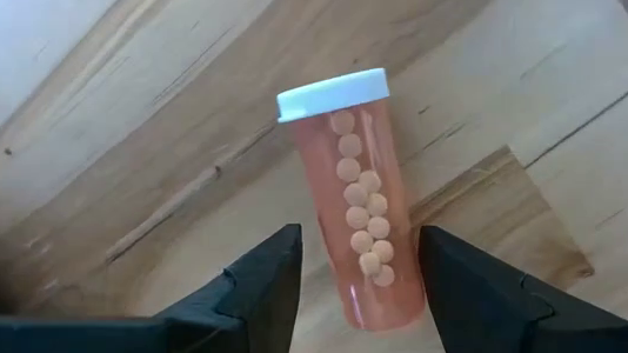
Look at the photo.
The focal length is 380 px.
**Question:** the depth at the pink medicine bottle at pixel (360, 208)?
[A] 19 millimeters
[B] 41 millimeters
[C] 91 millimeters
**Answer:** [C]

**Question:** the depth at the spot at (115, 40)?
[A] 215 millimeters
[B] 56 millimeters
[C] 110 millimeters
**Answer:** [C]

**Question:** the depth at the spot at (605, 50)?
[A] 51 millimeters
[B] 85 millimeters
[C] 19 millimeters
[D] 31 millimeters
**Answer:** [B]

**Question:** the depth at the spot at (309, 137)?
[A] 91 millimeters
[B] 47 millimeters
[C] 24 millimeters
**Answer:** [A]

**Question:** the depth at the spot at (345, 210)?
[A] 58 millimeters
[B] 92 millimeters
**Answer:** [B]

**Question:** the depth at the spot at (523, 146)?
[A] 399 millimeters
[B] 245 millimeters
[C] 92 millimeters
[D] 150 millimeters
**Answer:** [C]

